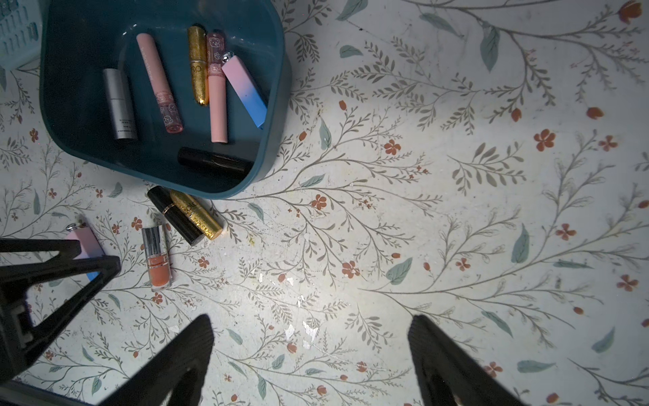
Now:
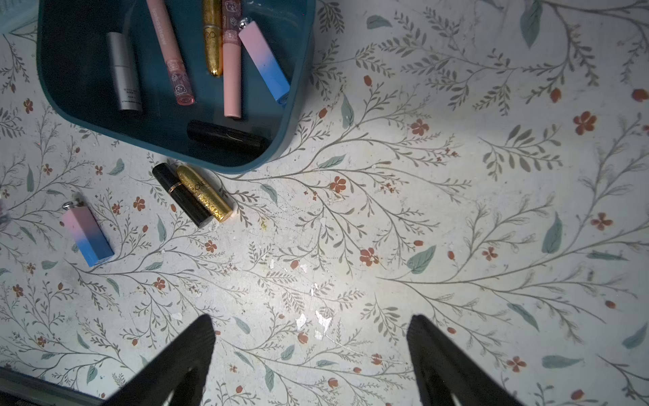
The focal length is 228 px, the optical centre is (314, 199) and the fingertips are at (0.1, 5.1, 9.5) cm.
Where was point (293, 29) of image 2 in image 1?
[271, 61]
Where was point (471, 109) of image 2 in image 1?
[439, 129]
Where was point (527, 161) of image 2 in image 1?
[493, 177]
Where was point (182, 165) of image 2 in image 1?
[174, 189]
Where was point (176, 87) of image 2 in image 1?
[165, 118]
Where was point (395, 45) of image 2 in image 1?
[367, 72]
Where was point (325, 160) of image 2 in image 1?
[306, 179]
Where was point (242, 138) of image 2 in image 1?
[228, 163]
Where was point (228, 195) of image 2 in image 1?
[218, 214]
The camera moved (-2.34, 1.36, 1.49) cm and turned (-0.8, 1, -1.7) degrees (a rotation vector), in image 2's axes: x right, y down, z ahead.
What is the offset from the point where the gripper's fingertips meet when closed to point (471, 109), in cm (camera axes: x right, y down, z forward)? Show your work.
Same point in image 1: (439, 129)
Lens distortion: small
Corrected for the turn = (439, 129) rotated by (0.8, -1, 1.7) degrees = (436, 130)
Shift in x = 436 - 471 = -35 px
Pixels from centre = 436 - 314 = 122 px
Depth = (focal length * move right - pixels from centre * move ahead) / shift = (228 * (-2.34) - 122 * 1.49) / (-35) = (-533.52 - 181.78) / (-35) = -715.3 / (-35) = 20.4 cm
Right of the camera ≈ 14.1 cm
Down from the camera ≈ -7.5 cm
From the fingertips = (right, down, depth) - fingertips = (14.1, -7.5, 20.4) - (0.1, 5.1, 9.5) = (14.0, -12.6, 10.9) cm
Between the fingers? no
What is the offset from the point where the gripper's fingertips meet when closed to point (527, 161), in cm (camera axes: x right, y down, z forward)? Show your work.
Same point in image 1: (493, 177)
Lens distortion: small
Corrected for the turn = (493, 177) rotated by (0.8, -1, 1.7) degrees = (487, 179)
Shift in x = 487 - 527 = -40 px
Pixels from centre = 487 - 314 = 173 px
Depth = (focal length * move right - pixels from centre * move ahead) / shift = (228 * (-2.34) - 173 * 1.49) / (-40) = (-533.52 - 257.77) / (-40) = -791.29 / (-40) = 19.8 cm
Right of the camera ≈ 18.6 cm
Down from the camera ≈ -3.0 cm
From the fingertips = (right, down, depth) - fingertips = (18.6, -3.0, 19.8) - (0.1, 5.1, 9.5) = (18.5, -8.1, 10.3) cm
Between the fingers? no
